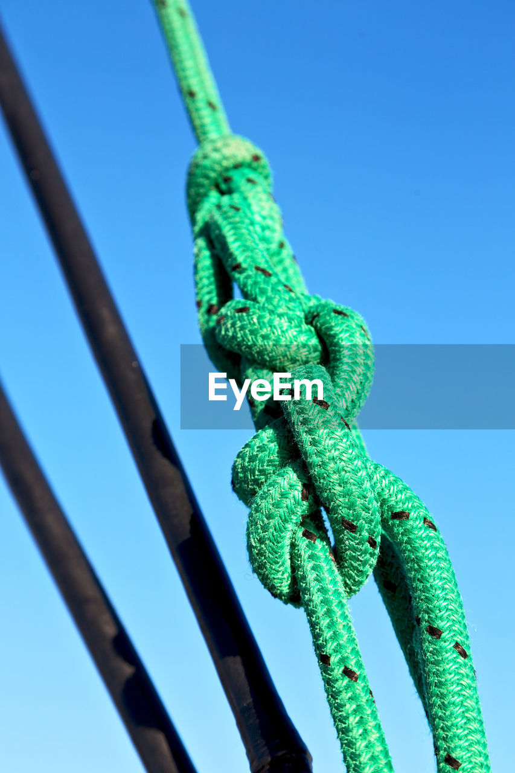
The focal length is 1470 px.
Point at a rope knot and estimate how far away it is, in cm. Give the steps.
Pixel: (292, 348)
Edges: (223, 139), (346, 591)
Apparent size = sqrt((346 - 223)^2 + (591 - 139)^2) = 468 px
True size ≈ 11.5 cm
Distance from the camera = focal length * true size / apparent size = 1470 * 11.5 / 468 = 36.1 cm
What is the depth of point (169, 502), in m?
0.314
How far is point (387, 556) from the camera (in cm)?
35.1
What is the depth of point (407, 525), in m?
0.339
